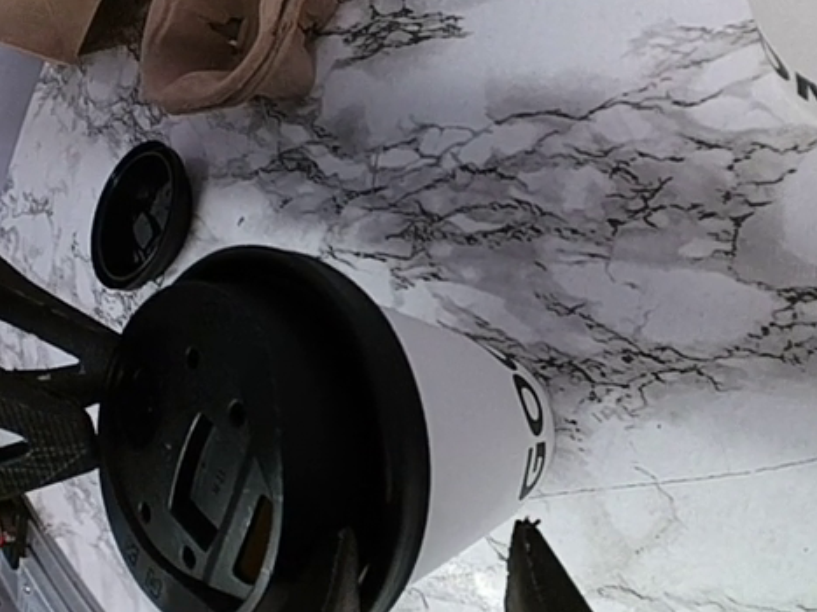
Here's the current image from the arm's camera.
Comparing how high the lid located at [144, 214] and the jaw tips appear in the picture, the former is higher.
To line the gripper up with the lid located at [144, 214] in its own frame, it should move 0.170 m to the left and 0.040 m down.
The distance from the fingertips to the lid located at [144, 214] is 0.308 m.
